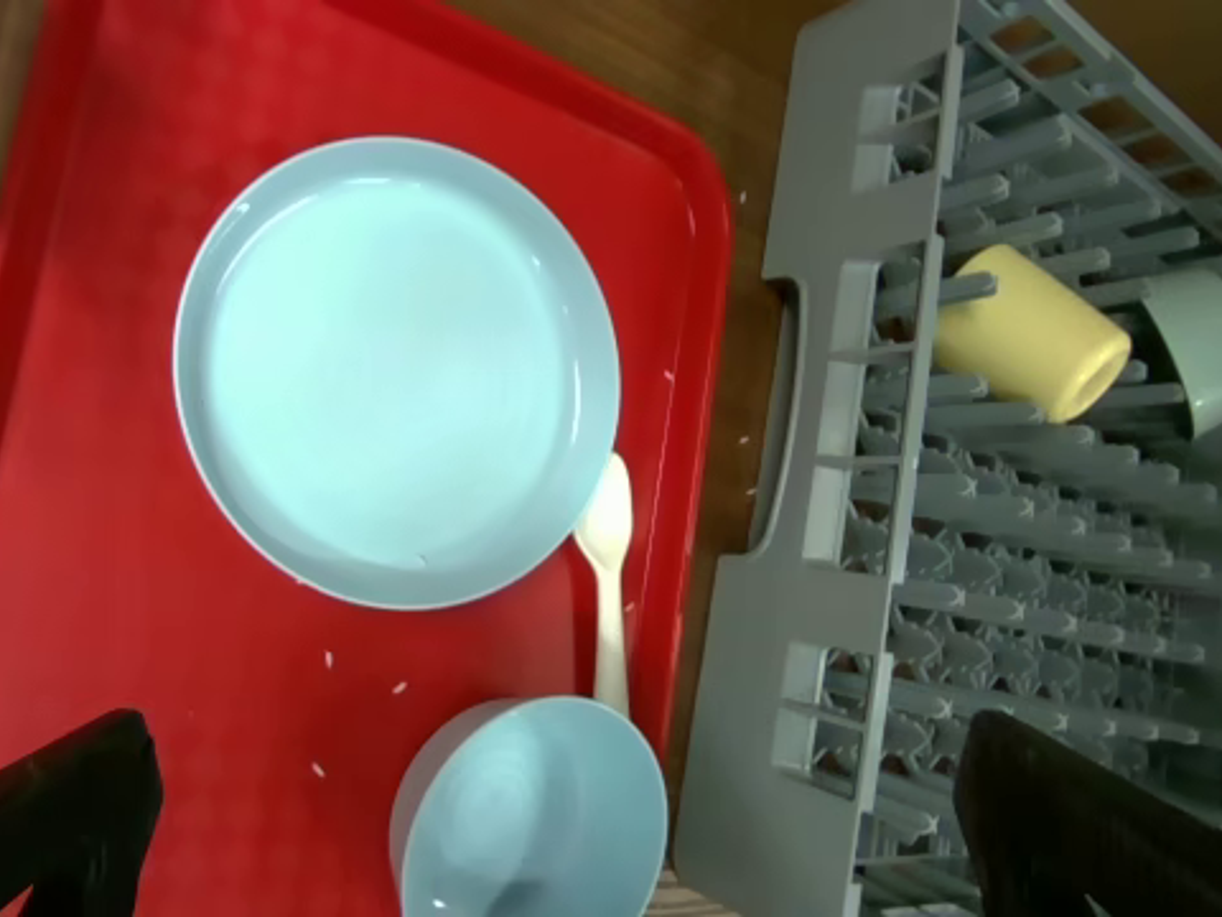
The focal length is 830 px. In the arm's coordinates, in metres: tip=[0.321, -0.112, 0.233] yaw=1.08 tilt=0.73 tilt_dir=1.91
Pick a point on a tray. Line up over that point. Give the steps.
Tray: at (57, 383)
Going straight down, the gripper lands at: (220, 580)
Error right in the image ≈ -0.054 m
Error up in the image ≈ 0.069 m
Image right, in the arm's axes = (cos(yaw), sin(yaw)) = (cos(1.08), sin(1.08)) = (0.471, 0.882)
Image up, in the arm's axes = (-sin(yaw), cos(yaw)) = (-0.882, 0.471)
Move = error right * image right + error up * image up = -0.054 * (0.471, 0.882) + 0.069 * (-0.882, 0.471) = (-0.086, -0.015) m
Goal = tip + move = (0.321, -0.112) + (-0.086, -0.015) = (0.235, -0.127) m
Length of the move = sqrt((-0.086)^2 + (-0.015)^2) = 0.087 m
Lined up before the move (within 0.02 m)? 0.087 >= 0.02, so no
